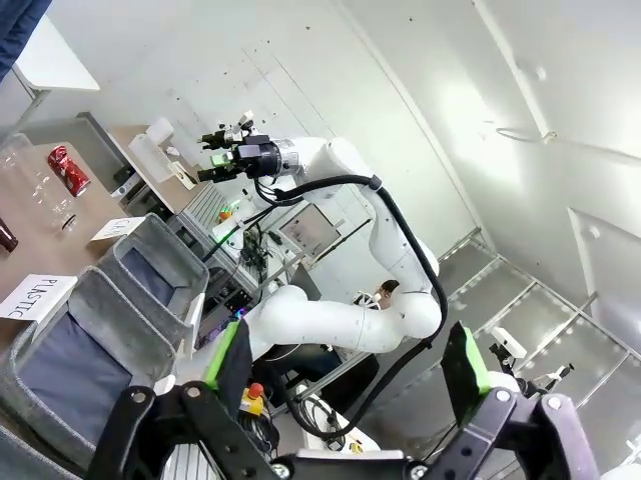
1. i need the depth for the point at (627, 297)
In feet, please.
7.0
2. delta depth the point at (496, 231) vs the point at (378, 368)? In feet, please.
3.0
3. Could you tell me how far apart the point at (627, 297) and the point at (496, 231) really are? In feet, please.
5.7
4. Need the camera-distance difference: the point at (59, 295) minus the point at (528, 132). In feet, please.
-6.4
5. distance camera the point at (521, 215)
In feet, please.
10.0
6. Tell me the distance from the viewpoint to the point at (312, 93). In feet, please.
10.9
